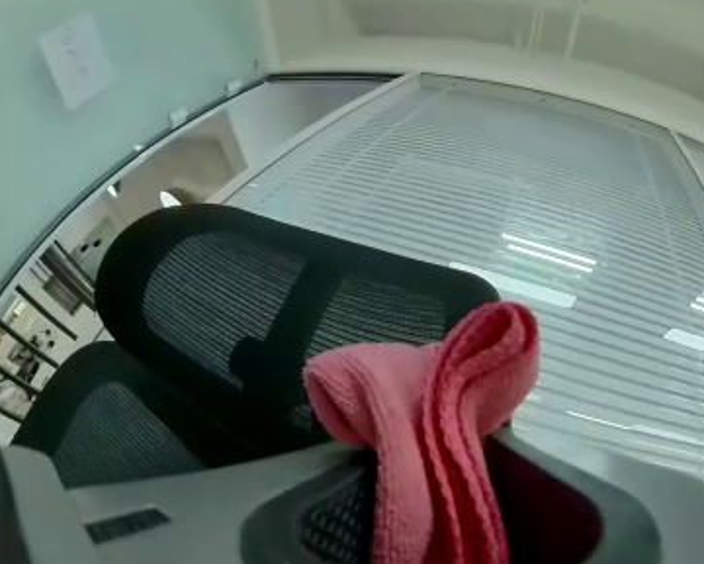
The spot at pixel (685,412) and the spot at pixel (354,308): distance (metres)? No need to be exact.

around 0.43 m

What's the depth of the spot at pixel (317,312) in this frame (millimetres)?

around 236 mm

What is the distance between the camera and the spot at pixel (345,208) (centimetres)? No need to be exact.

around 61 cm

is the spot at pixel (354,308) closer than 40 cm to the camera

yes

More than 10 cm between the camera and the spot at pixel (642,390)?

yes

